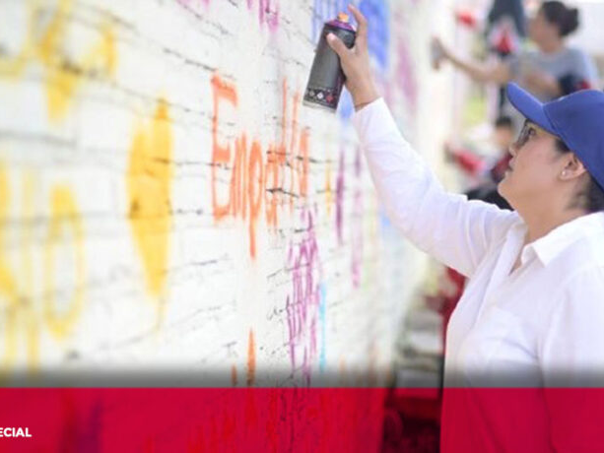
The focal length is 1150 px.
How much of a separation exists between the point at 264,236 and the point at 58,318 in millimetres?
1299

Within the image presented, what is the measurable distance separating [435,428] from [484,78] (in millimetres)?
3376

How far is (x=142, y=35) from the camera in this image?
2.13 m

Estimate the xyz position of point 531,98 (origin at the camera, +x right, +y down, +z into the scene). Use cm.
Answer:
(58, -33, 290)

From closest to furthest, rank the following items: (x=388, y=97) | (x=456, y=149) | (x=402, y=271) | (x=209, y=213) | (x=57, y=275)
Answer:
(x=57, y=275) < (x=209, y=213) < (x=388, y=97) < (x=402, y=271) < (x=456, y=149)

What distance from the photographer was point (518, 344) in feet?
8.63

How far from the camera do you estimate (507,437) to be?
267 centimetres

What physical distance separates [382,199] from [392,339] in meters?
3.61

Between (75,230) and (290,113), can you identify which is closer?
(75,230)

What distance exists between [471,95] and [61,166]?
18.9m

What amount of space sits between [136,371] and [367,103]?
1.25m

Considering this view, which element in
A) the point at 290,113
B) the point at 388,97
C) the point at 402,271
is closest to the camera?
the point at 290,113

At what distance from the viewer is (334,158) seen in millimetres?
4261

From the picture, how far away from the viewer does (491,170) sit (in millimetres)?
6576

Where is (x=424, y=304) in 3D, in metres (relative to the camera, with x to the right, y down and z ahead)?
(0.98, 0.63, 9.16)

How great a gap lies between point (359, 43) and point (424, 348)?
189 inches

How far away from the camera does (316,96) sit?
9.69 feet

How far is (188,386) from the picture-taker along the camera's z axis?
8.07 feet

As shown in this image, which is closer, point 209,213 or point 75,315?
point 75,315

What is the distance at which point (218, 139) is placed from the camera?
2.62 m

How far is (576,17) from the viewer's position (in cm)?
722

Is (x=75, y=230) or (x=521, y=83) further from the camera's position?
(x=521, y=83)

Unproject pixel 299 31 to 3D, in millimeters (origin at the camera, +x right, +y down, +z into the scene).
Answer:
(-9, -596, 3515)
